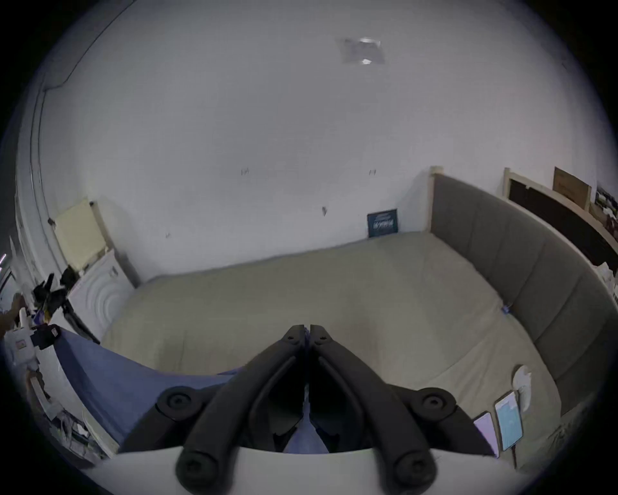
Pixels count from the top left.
- the point at <390, 100> camera depth: 62.6 centimeters
- measured depth of the point at <385, 247>: 82.3 centimeters
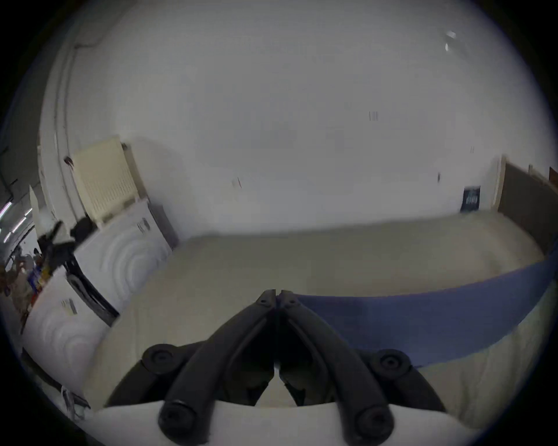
- the point at <217, 322> camera depth: 38.2 centimeters
- measured depth of the point at <142, 257>: 71.8 centimeters
